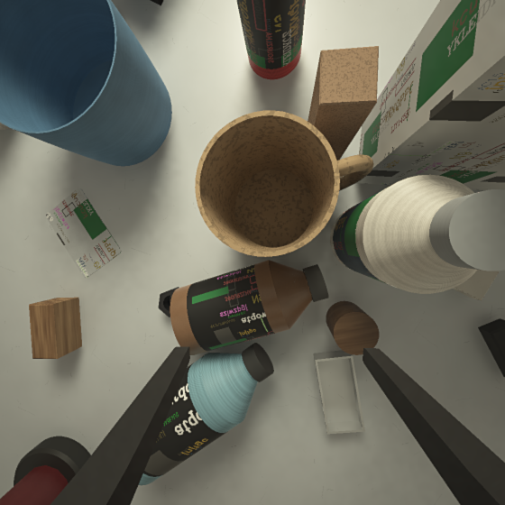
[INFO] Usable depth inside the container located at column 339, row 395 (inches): 0.5 inches
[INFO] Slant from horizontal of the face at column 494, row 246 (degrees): 0 deg
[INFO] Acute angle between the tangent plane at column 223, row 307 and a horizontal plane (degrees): 13 deg
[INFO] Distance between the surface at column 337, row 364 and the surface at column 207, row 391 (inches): 5.0 inches
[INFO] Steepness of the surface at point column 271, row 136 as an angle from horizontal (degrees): 90 deg
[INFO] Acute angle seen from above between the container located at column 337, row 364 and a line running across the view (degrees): 80 deg
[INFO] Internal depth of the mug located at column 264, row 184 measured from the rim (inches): 3.9 inches
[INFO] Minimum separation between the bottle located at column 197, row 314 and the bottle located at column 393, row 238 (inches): 0.8 inches
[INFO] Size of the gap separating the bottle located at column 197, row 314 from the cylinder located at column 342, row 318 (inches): 0.7 inches
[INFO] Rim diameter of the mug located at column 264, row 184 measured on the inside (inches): 3.0 inches
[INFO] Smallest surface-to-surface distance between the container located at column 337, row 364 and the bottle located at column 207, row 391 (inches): 1.6 inches
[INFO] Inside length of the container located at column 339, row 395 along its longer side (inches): 2.7 inches
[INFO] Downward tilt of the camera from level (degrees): 82 deg
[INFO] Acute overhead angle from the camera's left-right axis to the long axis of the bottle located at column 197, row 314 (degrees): 18 deg
